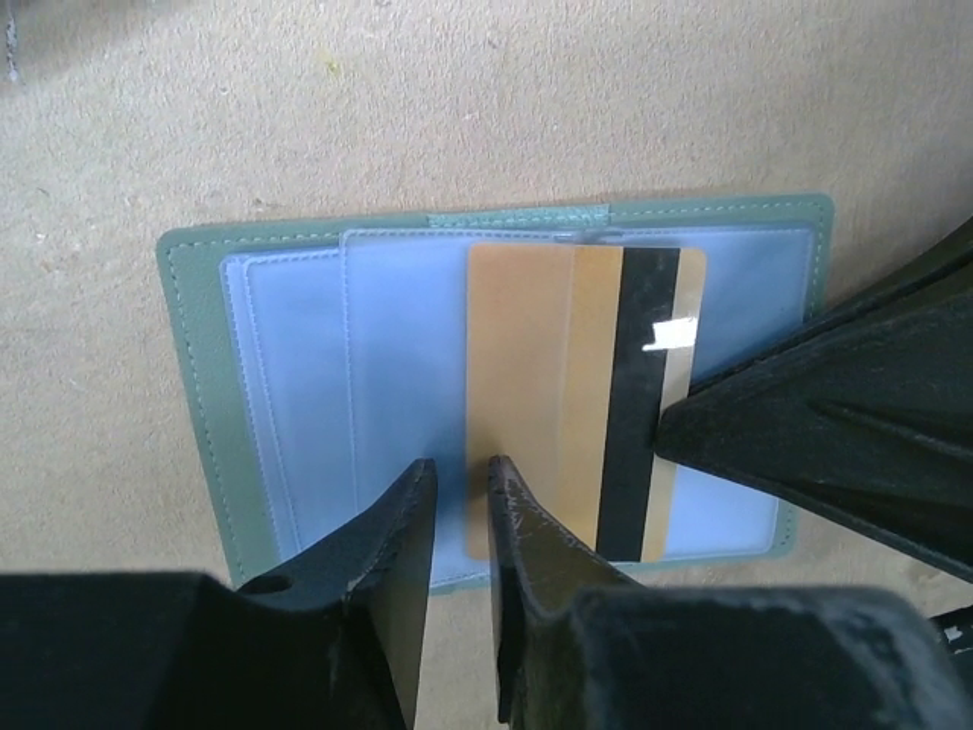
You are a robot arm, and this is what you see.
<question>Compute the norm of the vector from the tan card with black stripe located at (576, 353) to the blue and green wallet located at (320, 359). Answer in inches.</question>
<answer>2.5 in</answer>
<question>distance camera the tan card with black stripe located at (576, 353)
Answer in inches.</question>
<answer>5.8 in</answer>
